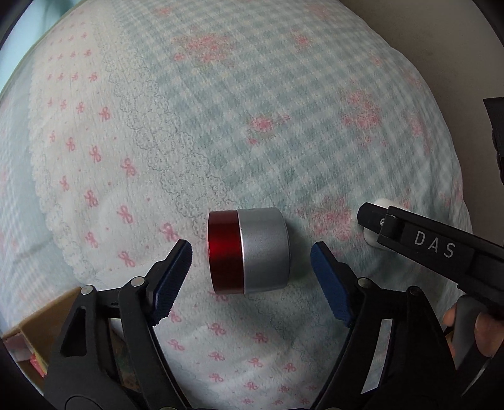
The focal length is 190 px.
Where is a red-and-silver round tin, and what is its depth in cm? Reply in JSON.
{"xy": [249, 249], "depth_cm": 9.1}
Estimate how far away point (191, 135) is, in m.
0.133
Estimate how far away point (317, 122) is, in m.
0.144
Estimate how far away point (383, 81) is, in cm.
15.4
